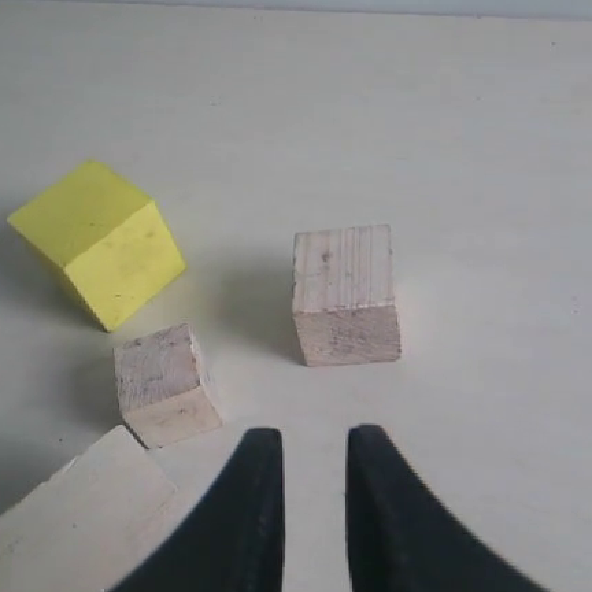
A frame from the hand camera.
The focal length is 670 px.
### Please check if the yellow cube located at (96, 229)'s width goes beyond 100 mm.
Options: No | Yes
No

### How far does the large pale wooden cube located at (346, 318) extend at its longest?
Options: 69 mm | 41 mm
69 mm

### Find the true width of the large pale wooden cube located at (346, 318).
Options: 140 mm | 47 mm | 241 mm | 82 mm
47 mm

### depth of the large pale wooden cube located at (346, 318)
Options: 317 mm | 226 mm
317 mm

